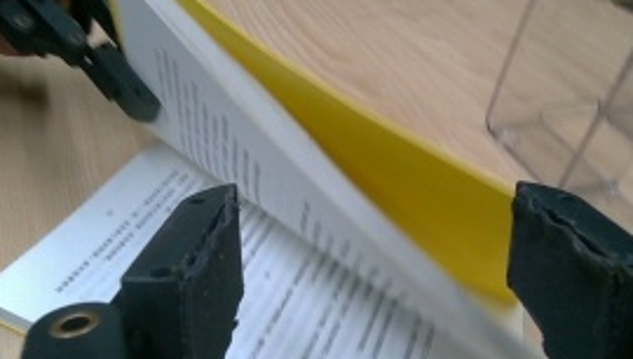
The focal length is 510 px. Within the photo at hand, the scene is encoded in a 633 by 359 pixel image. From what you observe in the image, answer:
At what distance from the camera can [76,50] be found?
0.237 m

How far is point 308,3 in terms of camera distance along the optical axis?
48.6 centimetres

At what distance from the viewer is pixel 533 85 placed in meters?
0.339

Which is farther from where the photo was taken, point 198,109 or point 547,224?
point 198,109

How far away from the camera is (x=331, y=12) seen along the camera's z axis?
475mm

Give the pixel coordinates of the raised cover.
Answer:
(355, 151)

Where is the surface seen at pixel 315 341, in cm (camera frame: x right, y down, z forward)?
(0.0, 7.3, 22.7)

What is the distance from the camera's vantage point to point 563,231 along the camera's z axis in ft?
0.266

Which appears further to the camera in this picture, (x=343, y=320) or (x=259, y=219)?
(x=259, y=219)

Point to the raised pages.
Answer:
[308, 193]

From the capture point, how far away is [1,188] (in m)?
0.285

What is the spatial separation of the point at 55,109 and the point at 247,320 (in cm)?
21.0

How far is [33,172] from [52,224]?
45mm

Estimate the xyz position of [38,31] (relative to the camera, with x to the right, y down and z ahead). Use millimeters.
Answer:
(-127, -68, 237)

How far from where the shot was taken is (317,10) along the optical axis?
476mm

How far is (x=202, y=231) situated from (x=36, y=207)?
235 mm

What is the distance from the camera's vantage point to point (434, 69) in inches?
16.14

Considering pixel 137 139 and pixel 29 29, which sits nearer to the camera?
pixel 29 29

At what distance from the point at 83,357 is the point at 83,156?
276 millimetres
